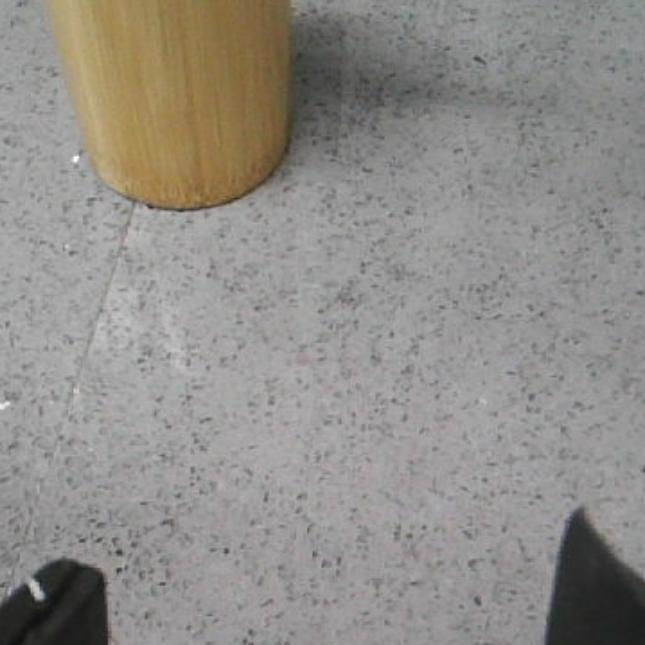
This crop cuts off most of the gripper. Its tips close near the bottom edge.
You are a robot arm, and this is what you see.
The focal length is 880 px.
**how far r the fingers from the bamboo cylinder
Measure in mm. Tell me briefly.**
Something like 208 mm.

